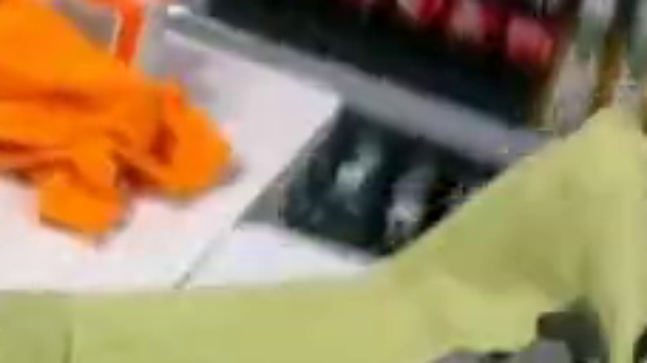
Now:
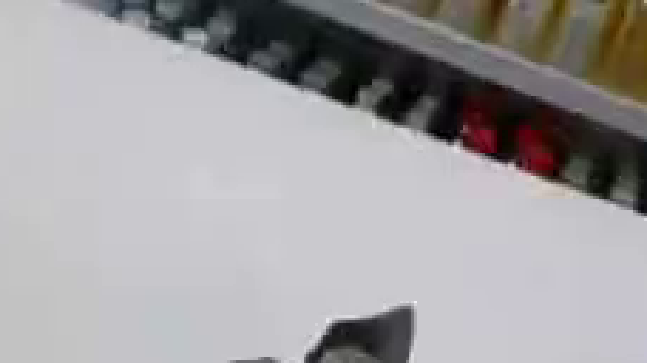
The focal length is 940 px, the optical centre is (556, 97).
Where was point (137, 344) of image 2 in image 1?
out of view
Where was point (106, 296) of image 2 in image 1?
out of view
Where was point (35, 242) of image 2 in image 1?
out of view
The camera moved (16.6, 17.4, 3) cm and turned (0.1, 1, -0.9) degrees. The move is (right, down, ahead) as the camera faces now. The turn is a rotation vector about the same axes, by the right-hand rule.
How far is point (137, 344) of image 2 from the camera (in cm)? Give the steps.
In image 1: out of view, so can't triangulate
Depth by eye ≈ 35.3 cm
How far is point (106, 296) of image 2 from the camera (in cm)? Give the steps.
In image 1: out of view, so can't triangulate
Depth by eye ≈ 37.1 cm
